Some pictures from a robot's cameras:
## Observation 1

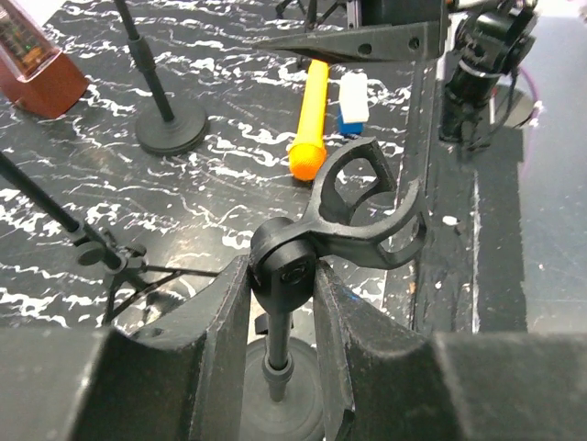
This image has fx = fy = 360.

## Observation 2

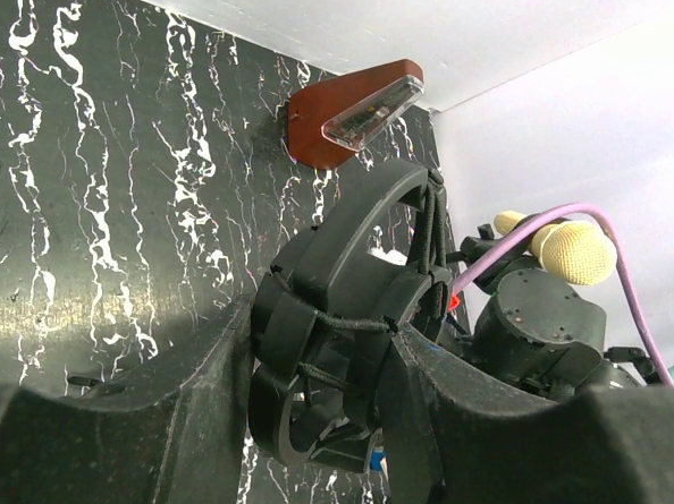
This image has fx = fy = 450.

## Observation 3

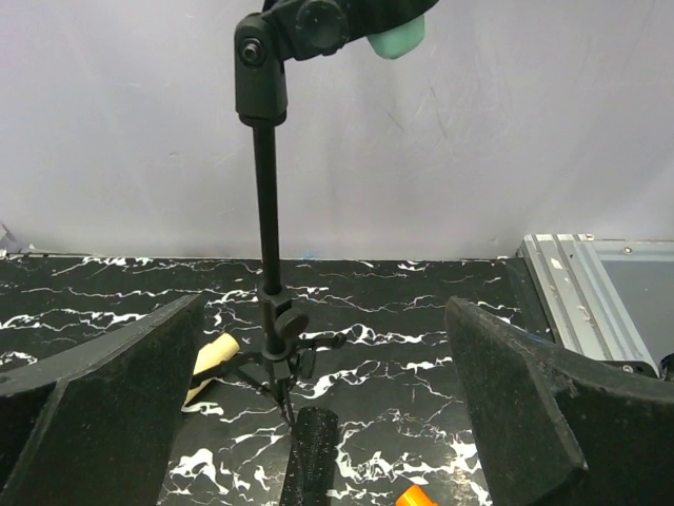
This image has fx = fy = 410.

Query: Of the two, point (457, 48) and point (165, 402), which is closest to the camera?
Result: Point (165, 402).
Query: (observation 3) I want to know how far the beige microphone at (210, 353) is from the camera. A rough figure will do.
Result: Approximately 43 centimetres.
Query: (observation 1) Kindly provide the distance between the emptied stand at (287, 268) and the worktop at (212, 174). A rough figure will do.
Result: Approximately 40 centimetres.
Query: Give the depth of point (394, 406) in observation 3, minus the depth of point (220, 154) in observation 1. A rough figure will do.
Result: -10 centimetres.
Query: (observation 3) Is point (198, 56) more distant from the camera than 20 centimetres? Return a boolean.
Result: True
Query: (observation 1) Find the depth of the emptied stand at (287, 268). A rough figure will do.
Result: Approximately 12 centimetres.
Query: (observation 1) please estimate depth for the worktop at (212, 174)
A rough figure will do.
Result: Approximately 50 centimetres.
